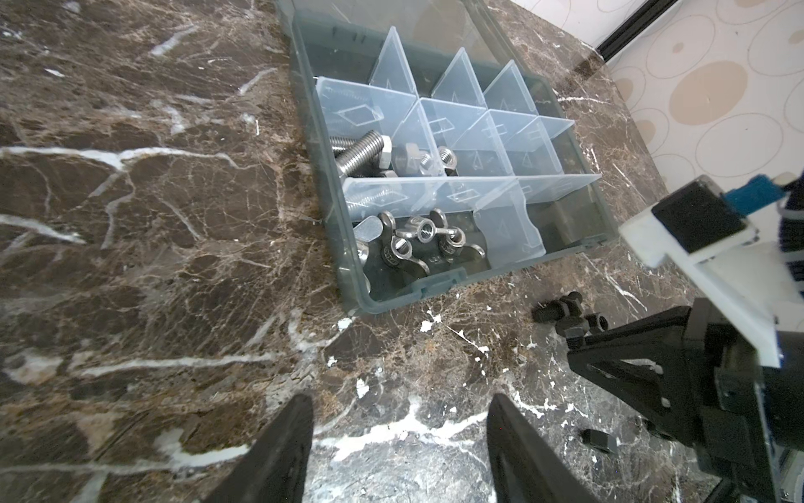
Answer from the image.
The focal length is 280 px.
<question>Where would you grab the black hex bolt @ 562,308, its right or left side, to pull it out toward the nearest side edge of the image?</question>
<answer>right</answer>
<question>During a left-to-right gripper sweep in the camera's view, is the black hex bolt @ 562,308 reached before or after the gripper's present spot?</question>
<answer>after</answer>
